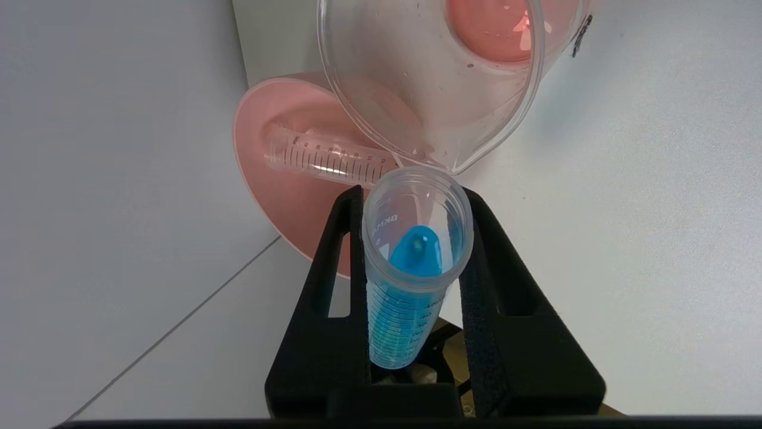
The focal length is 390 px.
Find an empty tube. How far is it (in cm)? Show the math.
Position in the image: (327, 161)
Endpoints: (326, 179), (334, 139)
Apparent size = √((334 - 326)² + (179 - 139)²) = 41 px
Real size ≈ 2.8 cm
Distance = focal length × real size / apparent size = 390 × 2.8 / 41 = 26.6 cm
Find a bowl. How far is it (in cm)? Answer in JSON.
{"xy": [268, 179], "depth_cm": 30.0}
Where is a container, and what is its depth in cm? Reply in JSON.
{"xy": [440, 89], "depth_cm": 24.8}
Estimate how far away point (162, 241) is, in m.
0.33
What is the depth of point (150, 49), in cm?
25.9
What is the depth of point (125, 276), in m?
0.31
